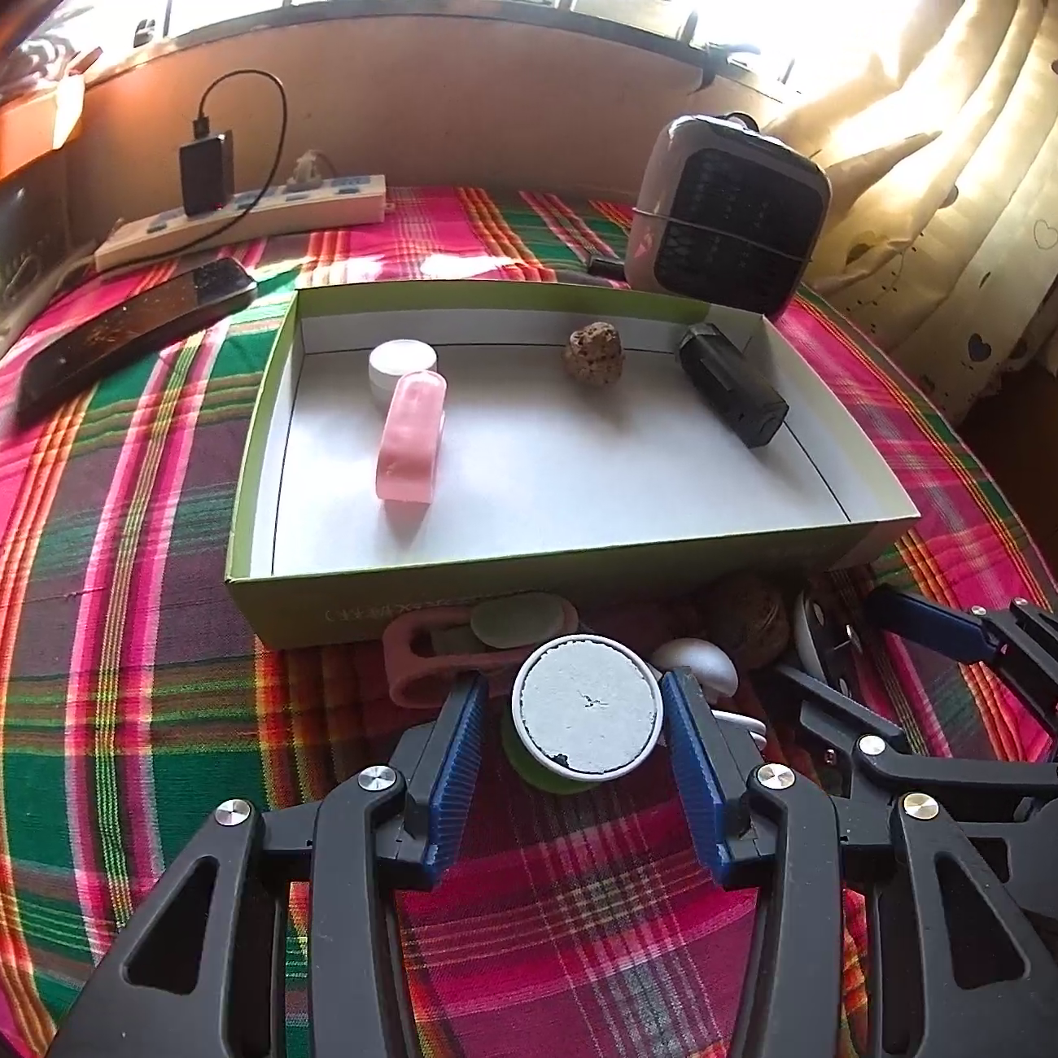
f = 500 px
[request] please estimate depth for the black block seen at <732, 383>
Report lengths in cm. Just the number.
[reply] 21.3
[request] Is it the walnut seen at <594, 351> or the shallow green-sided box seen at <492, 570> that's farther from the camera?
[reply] walnut
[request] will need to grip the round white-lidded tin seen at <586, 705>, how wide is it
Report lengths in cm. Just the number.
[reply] 3.4
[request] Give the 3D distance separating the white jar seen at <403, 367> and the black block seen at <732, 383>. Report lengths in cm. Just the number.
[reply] 14.3
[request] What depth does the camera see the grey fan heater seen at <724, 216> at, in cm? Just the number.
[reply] 23.3
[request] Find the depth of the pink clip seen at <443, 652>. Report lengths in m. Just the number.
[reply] 0.114
